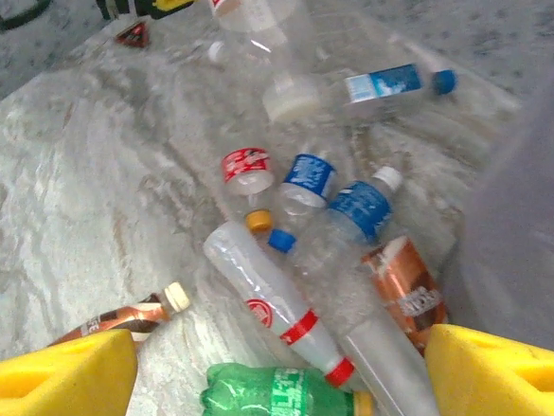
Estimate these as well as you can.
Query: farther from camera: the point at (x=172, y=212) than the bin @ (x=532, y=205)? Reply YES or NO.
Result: YES
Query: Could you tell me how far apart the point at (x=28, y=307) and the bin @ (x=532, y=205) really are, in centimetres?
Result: approx. 52.6 centimeters
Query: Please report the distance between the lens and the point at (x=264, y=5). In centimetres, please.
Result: approx. 25.8 centimeters
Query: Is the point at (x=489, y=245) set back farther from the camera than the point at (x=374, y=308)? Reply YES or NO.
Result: NO
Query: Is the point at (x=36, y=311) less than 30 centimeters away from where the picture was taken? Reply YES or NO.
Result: NO
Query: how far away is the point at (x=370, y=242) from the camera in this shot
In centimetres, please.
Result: approx. 40.2 centimeters
